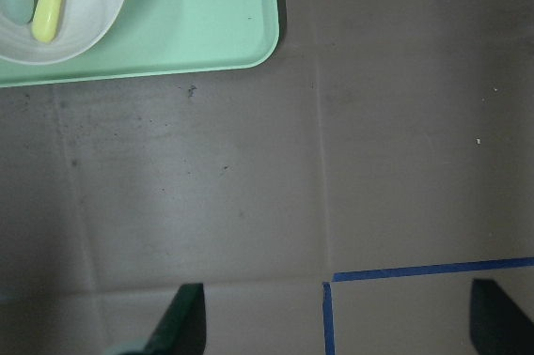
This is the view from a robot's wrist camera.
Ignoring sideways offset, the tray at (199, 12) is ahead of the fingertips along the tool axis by 26.3 cm.
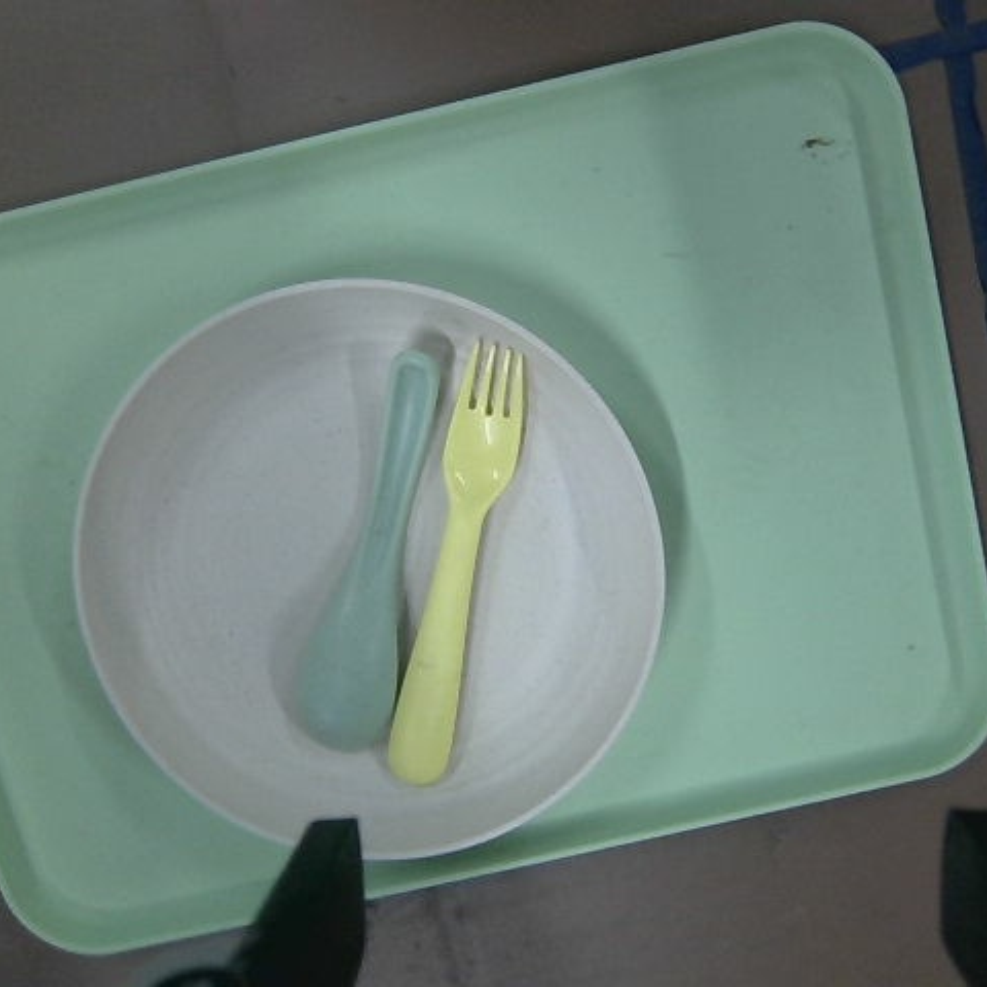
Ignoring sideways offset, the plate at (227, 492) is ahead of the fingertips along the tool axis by 17.0 cm.
